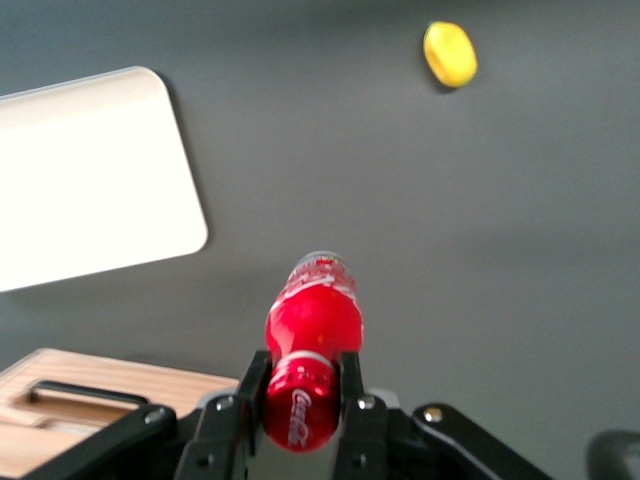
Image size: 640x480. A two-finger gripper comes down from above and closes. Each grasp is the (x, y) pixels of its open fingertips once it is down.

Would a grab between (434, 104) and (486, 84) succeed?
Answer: No

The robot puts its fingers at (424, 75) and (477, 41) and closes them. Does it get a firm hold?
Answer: Yes

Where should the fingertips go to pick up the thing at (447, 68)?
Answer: [[421, 66], [475, 44]]

